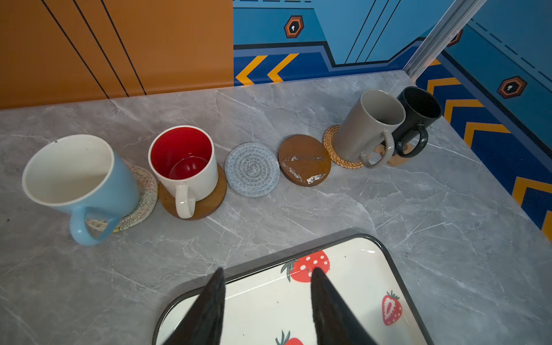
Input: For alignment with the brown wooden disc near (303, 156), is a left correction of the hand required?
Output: No.
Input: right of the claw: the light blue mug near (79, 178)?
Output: No.
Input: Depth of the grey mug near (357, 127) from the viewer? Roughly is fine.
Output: ~34 cm.
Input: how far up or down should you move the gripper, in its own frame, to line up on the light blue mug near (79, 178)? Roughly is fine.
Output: 4 cm down.
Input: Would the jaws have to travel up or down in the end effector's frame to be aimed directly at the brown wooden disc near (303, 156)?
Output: Down.
